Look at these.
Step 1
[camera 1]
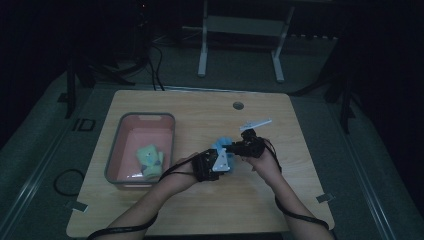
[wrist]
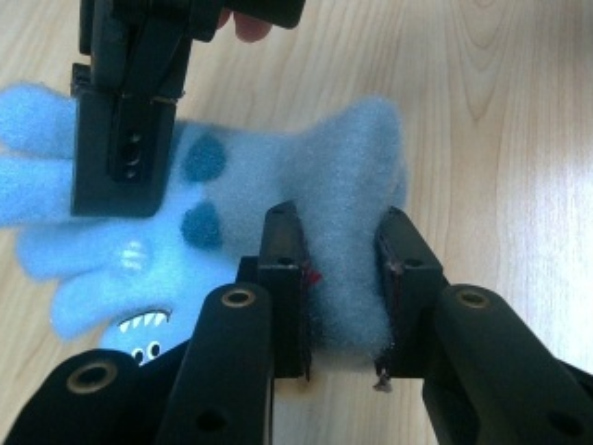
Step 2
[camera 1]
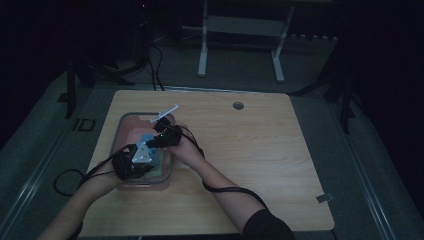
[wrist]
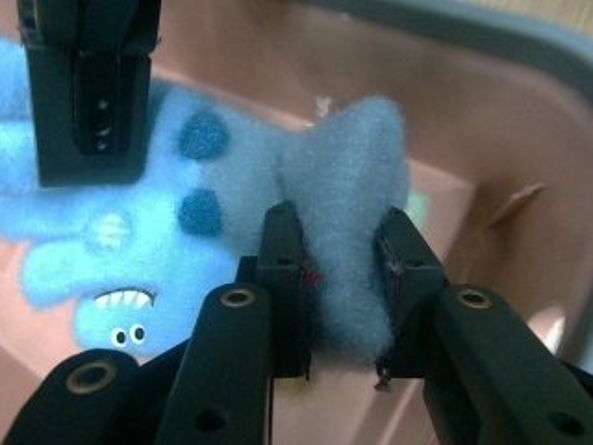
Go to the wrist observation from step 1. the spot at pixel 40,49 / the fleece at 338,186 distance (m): 0.366
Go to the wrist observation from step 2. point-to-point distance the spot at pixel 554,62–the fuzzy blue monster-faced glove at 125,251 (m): 0.121
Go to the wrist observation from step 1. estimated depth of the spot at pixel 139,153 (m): 0.099
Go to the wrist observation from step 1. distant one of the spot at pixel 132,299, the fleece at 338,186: spot at pixel 132,299
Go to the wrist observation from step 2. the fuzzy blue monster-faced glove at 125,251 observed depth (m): 0.116
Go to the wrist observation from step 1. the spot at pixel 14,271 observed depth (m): 0.252
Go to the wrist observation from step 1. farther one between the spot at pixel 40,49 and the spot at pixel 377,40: spot at pixel 40,49
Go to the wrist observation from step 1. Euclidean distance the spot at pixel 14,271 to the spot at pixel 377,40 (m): 0.266
